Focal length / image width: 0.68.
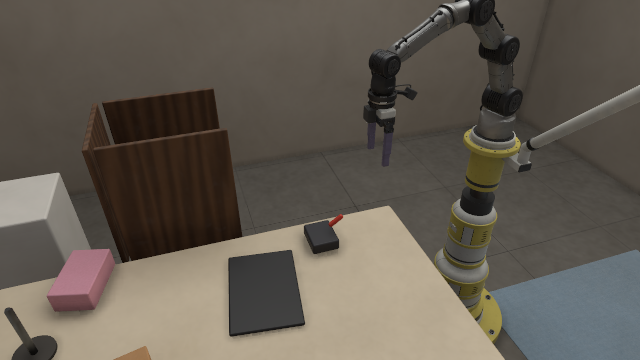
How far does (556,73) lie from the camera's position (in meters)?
3.053

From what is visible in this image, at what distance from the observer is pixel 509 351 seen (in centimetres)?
177.6

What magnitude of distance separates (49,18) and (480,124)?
2071mm

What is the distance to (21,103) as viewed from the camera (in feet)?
7.584

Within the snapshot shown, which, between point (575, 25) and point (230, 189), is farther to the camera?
point (575, 25)

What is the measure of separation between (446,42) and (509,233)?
133.7 cm

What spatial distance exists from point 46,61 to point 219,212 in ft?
5.189

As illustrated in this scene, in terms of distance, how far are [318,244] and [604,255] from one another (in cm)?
175.8

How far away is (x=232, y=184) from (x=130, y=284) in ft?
1.256

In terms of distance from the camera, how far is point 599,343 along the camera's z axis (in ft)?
5.899

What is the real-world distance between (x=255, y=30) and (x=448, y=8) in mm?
1668

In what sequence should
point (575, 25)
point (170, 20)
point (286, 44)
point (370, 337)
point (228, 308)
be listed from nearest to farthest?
point (370, 337)
point (228, 308)
point (170, 20)
point (286, 44)
point (575, 25)

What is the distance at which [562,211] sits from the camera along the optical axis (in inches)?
99.01

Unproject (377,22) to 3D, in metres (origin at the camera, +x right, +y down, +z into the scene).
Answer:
(0.352, -0.965, 2.693)

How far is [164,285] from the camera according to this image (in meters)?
1.159

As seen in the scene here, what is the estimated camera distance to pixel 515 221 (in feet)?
8.022

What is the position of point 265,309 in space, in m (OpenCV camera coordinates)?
(-0.134, 0.318, 1.080)

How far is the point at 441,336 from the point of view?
1024 mm

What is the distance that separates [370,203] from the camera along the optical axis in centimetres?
259.0

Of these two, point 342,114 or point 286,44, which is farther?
point 342,114

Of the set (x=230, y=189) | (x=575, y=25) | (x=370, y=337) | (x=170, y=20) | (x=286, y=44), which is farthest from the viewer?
(x=575, y=25)

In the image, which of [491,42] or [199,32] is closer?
[491,42]

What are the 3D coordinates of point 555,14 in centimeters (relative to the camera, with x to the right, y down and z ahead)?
(159.1, -111.8, 297.1)
